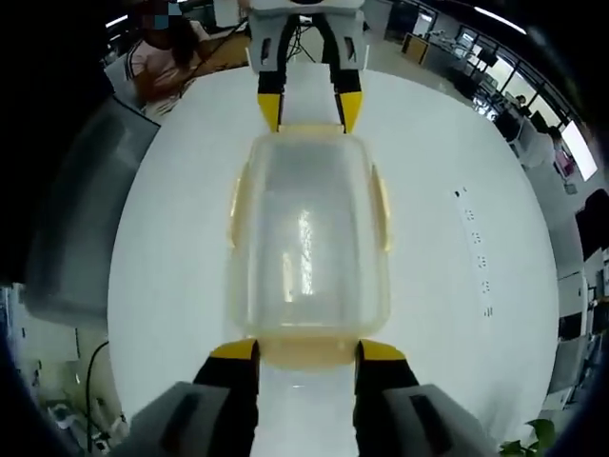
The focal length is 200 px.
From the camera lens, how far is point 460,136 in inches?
13.85

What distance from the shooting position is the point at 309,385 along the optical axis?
182 mm

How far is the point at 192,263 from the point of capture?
0.716ft

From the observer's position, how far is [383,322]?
20.4cm

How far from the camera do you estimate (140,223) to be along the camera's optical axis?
231 millimetres

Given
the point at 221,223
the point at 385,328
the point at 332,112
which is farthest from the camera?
the point at 332,112

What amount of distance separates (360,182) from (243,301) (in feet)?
0.596

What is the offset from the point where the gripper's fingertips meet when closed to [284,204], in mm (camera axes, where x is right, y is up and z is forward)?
(-31, 94, 64)

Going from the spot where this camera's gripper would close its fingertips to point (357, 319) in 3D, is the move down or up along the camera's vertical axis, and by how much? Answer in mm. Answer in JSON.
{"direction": "down", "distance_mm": 26}

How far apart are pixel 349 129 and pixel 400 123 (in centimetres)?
26.7

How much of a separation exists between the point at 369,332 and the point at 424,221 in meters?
0.175

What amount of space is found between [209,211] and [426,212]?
0.309 metres

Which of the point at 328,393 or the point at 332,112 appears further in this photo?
the point at 332,112

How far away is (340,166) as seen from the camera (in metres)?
0.202

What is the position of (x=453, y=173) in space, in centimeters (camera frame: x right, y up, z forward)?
(28.9, 13.8, 29.5)

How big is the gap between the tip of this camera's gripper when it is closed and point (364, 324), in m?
0.097

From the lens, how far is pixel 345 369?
18.9 cm

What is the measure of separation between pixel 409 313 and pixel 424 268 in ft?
0.208

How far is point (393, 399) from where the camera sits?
0.049 metres

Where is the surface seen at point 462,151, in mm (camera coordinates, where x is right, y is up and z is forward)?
(374, 220, 328)

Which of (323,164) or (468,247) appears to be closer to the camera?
(323,164)

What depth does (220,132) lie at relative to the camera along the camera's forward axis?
0.962ft

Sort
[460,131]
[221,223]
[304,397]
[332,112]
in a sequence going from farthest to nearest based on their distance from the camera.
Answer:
[460,131]
[332,112]
[221,223]
[304,397]

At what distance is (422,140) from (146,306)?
551 millimetres

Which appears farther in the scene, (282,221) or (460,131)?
(460,131)

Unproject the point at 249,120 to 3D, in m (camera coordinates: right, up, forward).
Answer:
(-0.102, 0.226, 0.305)

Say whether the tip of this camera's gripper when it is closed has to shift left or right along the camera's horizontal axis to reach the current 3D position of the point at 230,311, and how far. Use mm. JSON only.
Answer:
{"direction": "left", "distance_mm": 95}
